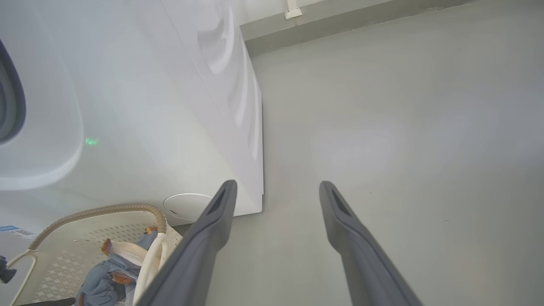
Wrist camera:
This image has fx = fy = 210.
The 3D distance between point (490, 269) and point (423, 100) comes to 343 millimetres.
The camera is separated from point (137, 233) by 373 millimetres.
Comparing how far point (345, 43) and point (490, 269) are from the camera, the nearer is point (490, 269).
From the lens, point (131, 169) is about 259 millimetres away.
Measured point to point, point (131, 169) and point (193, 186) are 80 millimetres apart.
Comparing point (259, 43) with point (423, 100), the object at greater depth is point (259, 43).
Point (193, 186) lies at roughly 294 millimetres from the camera.
